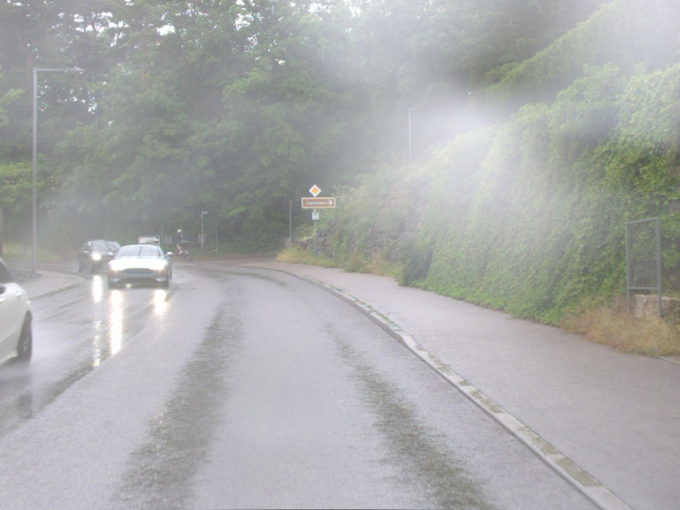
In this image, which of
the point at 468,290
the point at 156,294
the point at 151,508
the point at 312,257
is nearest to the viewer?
the point at 151,508

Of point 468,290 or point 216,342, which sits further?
point 468,290

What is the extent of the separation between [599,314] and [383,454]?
10152mm

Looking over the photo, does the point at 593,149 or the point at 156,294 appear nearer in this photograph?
the point at 593,149

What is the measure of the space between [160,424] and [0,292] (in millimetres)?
3629

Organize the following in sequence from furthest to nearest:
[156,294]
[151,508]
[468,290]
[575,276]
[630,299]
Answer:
[156,294] → [468,290] → [575,276] → [630,299] → [151,508]

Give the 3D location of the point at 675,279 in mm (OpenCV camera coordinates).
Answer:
(3909, 279, 17021)

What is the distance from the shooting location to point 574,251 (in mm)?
22106

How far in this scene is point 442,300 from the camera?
2858 centimetres

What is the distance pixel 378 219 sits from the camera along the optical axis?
53275 millimetres

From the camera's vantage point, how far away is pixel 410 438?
1086 cm

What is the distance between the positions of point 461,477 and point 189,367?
797cm

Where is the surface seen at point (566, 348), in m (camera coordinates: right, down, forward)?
(2.76, 1.13, 17.74)

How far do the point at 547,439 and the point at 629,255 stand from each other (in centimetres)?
953

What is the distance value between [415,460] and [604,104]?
41.9 ft

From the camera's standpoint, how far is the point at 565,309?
21.4 m

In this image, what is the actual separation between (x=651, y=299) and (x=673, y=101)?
3165mm

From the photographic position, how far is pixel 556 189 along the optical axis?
25.2 m

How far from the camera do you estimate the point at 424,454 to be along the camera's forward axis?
33.4 ft

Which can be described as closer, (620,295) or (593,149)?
(620,295)

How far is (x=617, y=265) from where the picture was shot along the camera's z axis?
2010 cm

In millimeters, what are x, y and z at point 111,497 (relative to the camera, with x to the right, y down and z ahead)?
(-1331, 1398, 8459)

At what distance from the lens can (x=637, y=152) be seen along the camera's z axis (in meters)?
20.6
